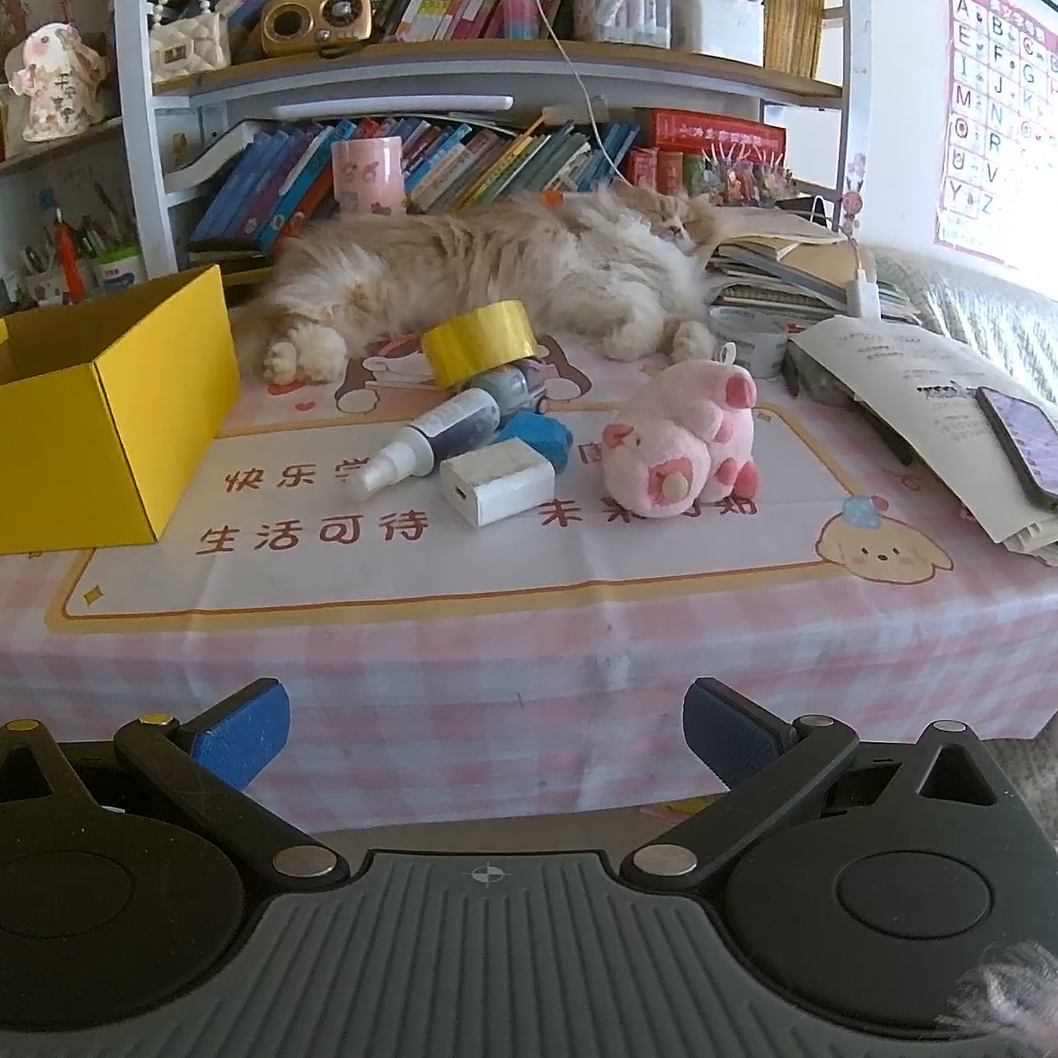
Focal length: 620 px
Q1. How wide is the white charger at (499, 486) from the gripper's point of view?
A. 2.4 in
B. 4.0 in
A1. A

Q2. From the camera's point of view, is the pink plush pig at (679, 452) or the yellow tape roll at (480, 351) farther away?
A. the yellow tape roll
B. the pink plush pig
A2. A

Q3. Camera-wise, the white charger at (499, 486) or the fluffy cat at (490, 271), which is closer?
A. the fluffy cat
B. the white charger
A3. B

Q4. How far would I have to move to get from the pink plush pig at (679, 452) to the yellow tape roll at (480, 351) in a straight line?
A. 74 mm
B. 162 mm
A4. B

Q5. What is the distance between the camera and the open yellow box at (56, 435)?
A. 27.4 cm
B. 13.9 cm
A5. A

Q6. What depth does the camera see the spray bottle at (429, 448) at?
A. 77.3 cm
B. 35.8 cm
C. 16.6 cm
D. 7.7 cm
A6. B

